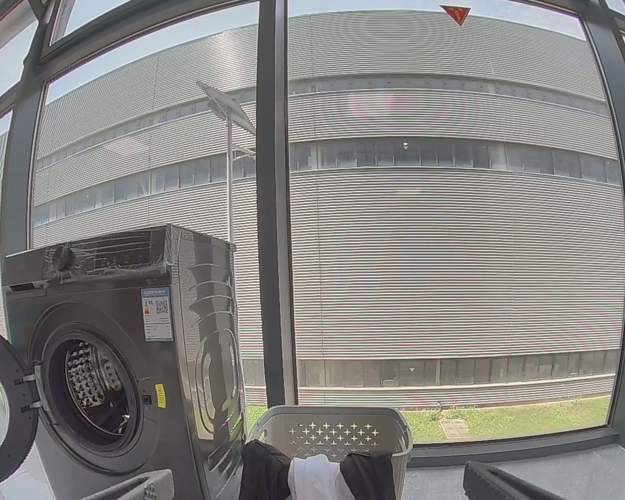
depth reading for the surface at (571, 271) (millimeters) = 940
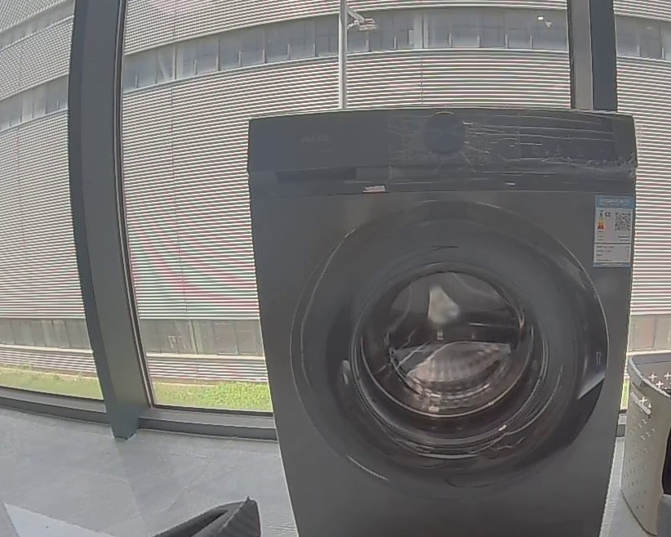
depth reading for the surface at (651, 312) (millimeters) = 996
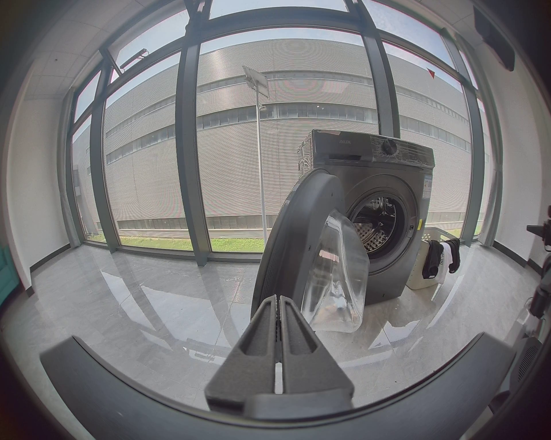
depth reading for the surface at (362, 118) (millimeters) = 877
